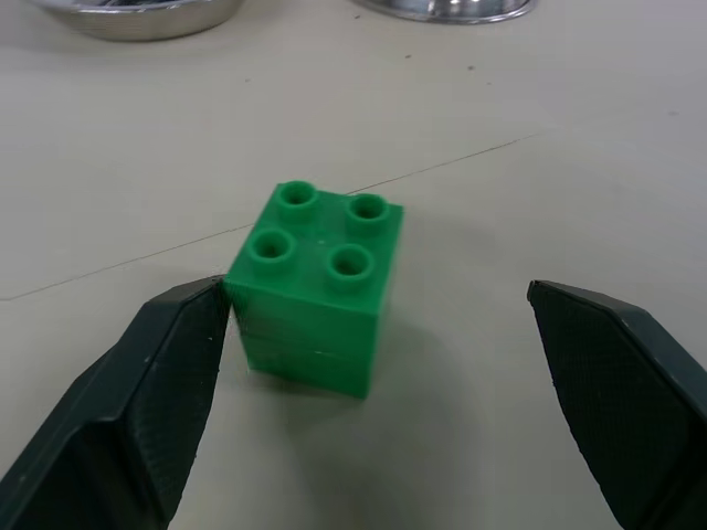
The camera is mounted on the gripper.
What's the range from the camera to the green cube at [315, 285]?
9.3 cm
how far away is point [293, 499] from the camera in this shot
9.5 cm
Depth to point [563, 292], please.
8.8 cm
Give me the range from the camera to point [304, 477].
9.9 cm
Depth of point [365, 331] from the viewer?
9.3 cm
Which is the far one, point [391, 446] or point [580, 421]?
Point [391, 446]
